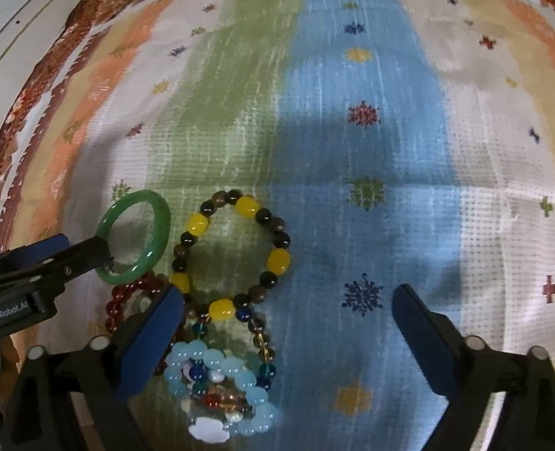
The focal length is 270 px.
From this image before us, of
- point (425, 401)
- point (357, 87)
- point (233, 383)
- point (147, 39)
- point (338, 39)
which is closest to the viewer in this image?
point (425, 401)

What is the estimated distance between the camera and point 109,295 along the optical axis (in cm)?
17.3

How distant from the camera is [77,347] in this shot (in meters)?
0.164

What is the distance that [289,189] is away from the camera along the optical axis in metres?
0.162

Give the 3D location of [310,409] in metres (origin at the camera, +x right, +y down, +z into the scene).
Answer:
(0.017, 0.104, 0.123)

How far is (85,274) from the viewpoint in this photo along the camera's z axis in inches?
7.21

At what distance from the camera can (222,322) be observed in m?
0.150

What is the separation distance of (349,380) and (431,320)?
7.1cm

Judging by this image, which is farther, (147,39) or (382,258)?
(147,39)

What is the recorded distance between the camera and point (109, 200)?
0.647 feet

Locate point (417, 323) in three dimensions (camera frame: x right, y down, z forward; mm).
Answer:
(51, 37, 83)

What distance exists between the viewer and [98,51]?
32.8 cm

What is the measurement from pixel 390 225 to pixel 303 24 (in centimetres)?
21.9

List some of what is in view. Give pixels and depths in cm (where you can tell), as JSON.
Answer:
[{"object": "pale blue bead bracelet", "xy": [228, 386]}, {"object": "striped woven cloth", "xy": [367, 77], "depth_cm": 17.2}]

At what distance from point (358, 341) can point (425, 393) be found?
0.174 ft

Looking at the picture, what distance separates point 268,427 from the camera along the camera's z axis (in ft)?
0.402

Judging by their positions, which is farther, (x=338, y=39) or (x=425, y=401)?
(x=338, y=39)

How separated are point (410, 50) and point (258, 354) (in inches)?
10.24
